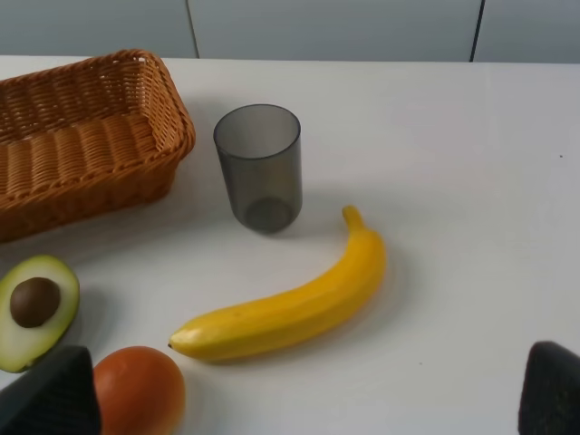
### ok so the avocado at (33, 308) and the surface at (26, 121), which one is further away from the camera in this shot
The surface at (26, 121) is farther.

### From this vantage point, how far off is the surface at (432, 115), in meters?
Depth: 0.586 m.

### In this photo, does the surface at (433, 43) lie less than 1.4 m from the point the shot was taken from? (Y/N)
Y

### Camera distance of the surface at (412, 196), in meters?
0.509 m, roughly.

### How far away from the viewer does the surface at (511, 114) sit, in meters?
0.578 m.

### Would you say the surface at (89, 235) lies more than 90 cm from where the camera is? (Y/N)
N

